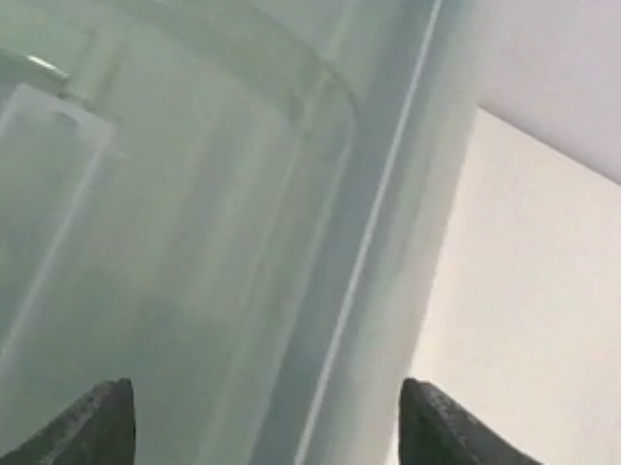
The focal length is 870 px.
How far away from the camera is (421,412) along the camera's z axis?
127 millimetres

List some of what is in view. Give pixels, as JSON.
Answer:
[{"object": "clear lid", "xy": [107, 96]}]

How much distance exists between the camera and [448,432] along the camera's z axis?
114mm

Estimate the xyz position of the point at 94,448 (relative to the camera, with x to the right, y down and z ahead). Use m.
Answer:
(-0.029, 0.028, 0.112)

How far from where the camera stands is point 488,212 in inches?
19.26

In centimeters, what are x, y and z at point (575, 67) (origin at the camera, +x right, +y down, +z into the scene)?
(14.3, -9.0, 48.6)

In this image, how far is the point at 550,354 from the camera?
466 millimetres

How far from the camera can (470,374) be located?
0.445 m

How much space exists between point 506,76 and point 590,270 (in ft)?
0.394

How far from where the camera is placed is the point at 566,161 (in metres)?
0.526

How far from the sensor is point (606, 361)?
478 mm

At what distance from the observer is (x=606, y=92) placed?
1.614ft
